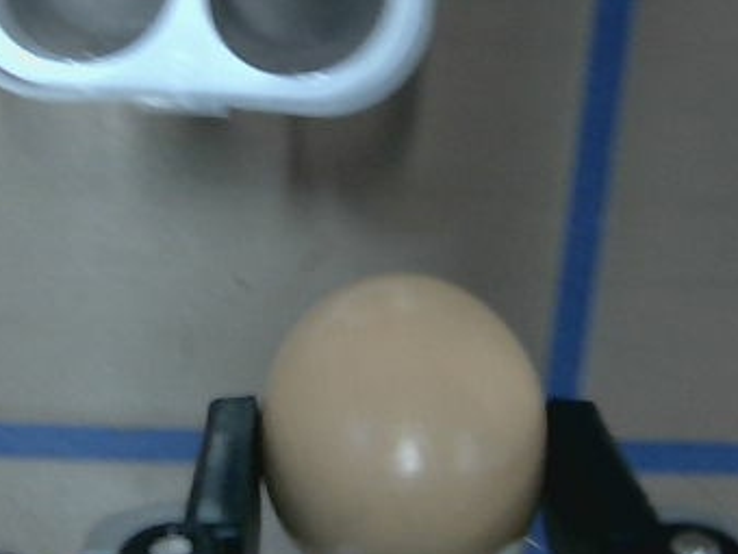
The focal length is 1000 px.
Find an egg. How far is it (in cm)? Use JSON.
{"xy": [406, 424], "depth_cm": 13.3}
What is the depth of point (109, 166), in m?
0.246
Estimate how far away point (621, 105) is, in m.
0.246
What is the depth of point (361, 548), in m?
0.132
